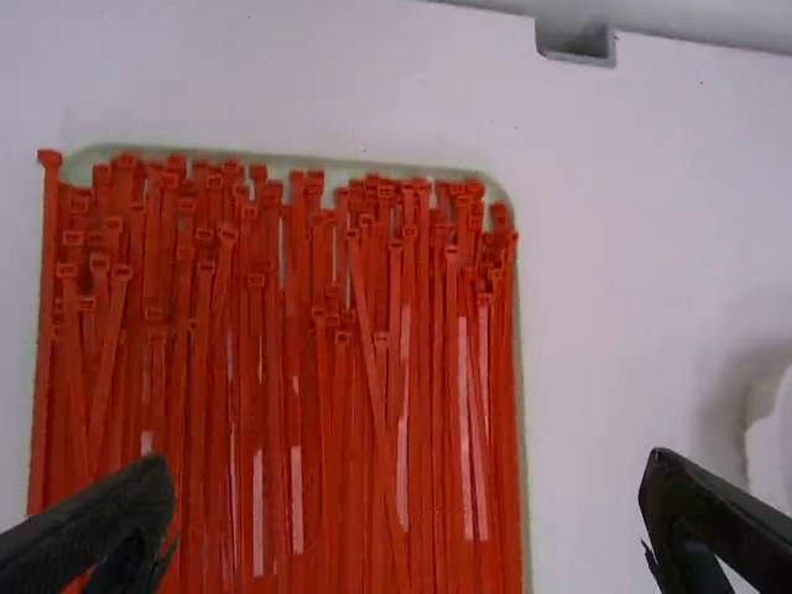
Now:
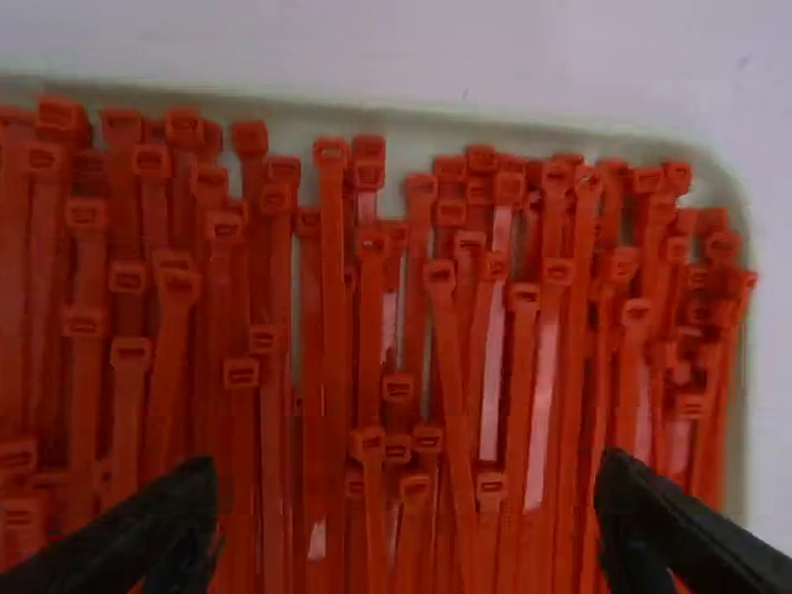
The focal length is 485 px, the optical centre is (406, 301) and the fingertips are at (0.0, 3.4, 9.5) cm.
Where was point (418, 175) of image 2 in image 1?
[341, 188]
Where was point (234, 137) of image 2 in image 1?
[251, 172]
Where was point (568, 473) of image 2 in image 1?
[423, 336]
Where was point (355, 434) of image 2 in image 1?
[311, 309]
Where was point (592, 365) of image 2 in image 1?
[432, 280]
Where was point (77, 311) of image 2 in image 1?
[183, 247]
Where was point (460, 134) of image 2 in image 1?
[362, 168]
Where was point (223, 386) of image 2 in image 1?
[247, 285]
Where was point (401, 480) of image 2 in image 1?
[335, 334]
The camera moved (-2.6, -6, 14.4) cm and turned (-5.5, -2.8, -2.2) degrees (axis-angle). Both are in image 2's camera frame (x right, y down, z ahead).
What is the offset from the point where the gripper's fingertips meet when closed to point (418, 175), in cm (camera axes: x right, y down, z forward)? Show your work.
Match in image 1: (341, 188)
Lens distortion: small
Corrected for the turn = (341, 188) rotated by (5.5, 2.8, 2.2) degrees = (369, 136)
Disparity in x = 369 - 418 = -49 px
Pixels from centre = 369 - 406 = -37 px
Depth = (focal length * move right - pixels from centre * move ahead) / disparity = (485 * (-2.6) - (-37) * 14.4) / (-49) = (-1261 - (-532.8)) / (-49) = -728.2 / (-49) = 14.9 cm
Right of the camera = (x - centre x) * depth / focal length = (418 - 406) * 14.9 / 485 = 0.4 cm
Down from the camera = (y - centre y) * depth / focal length = (175 - 301) * 14.9 / 485 = -3.9 cm
From the fingertips = (right, down, depth) - fingertips = (0.4, -3.9, 14.9) - (0.0, 3.4, 9.5) = (0.4, -7.3, 5.4) cm
If I closed now, would that point be between the fingertips? no
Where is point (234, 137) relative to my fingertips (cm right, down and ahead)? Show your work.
Match in image 1: (251, 172)
Lens distortion: small
Corrected for the turn = (251, 172) rotated by (5.5, 2.8, 2.2) degrees = (278, 117)
Disparity in x = 278 - 234 = 44 px
Pixels from centre = 278 - 406 = -128 px
Depth = (focal length * move right - pixels from centre * move ahead) / disparity = (485 * (-2.6) - (-128) * 14.4) / 44 = (-1261 - (-1843.2)) / 44 = 582.2 / 44 = 13.2 cm
Right of the camera = (x - centre x) * depth / focal length = (234 - 406) * 13.2 / 485 = -4.7 cm
Down from the camera = (y - centre y) * depth / focal length = (137 - 301) * 13.2 / 485 = -4.5 cm
From the fingertips = (right, down, depth) - fingertips = (-4.7, -4.5, 13.2) - (0.0, 3.4, 9.5) = (-4.7, -7.9, 3.7) cm
If I closed now, would that point be between the fingertips? no
